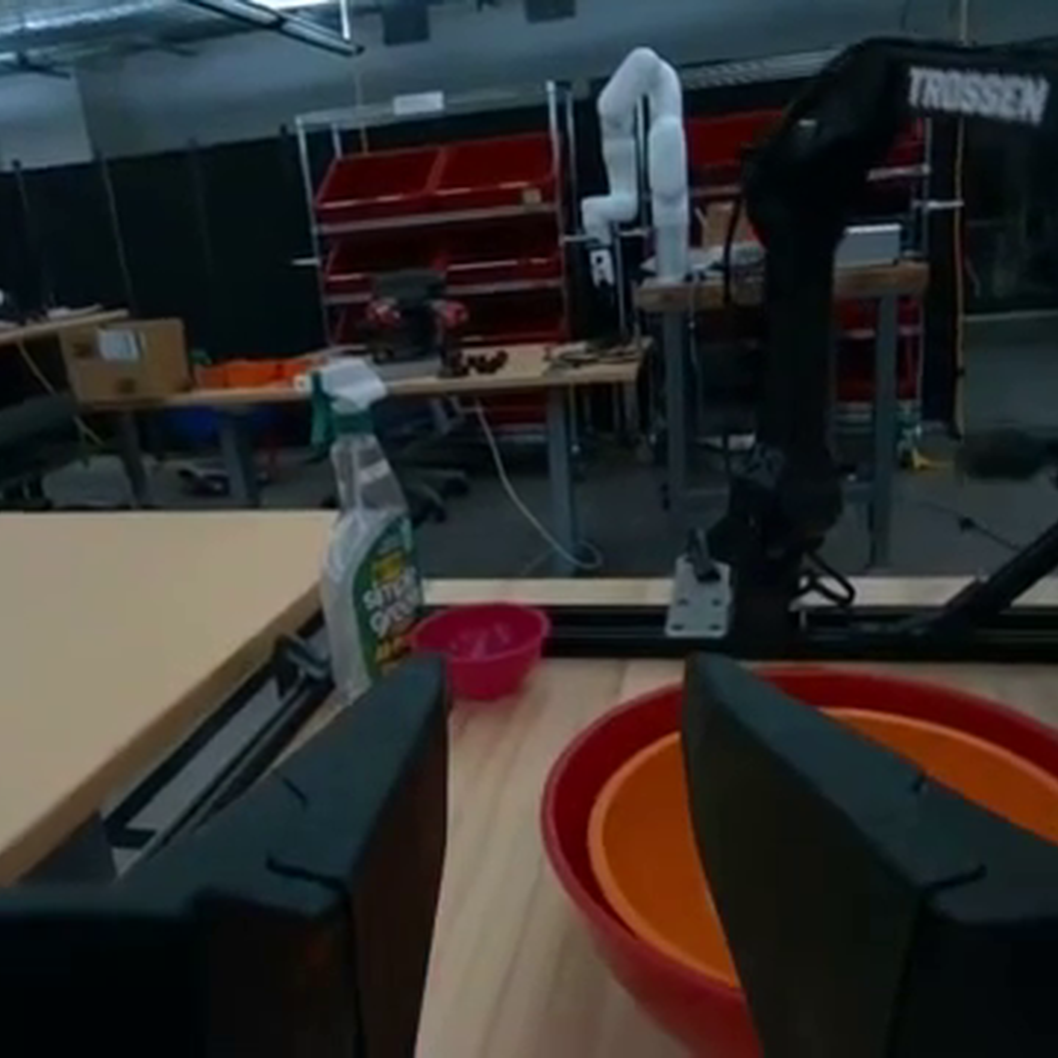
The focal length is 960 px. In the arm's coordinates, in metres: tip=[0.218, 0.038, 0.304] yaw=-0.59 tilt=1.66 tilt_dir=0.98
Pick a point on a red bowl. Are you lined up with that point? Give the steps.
Red bowl: at (603, 921)
Going straight down, the gripper lands: below the image
Offset right in the image ~ 0.013 m
Offset up in the image ~ 0.219 m
Image right, in the arm's axes = (cos(yaw), sin(yaw)) = (cos(-0.59), sin(-0.59)) = (0.831, -0.556)
Image up, in the arm's axes = (-sin(yaw), cos(yaw)) = (0.556, 0.831)
Move = offset right * image right + offset up * image up = 0.013 * (0.831, -0.556) + 0.219 * (0.556, 0.831) = (0.133, 0.175) m
Target = tip + move = (0.218, 0.038) + (0.133, 0.175) = (0.351, 0.213) m
Length of the move = sqrt(0.133**2 + 0.175**2) = 0.220 m
Lined up (within 0.02 m)? 0.220 >= 0.02, so no
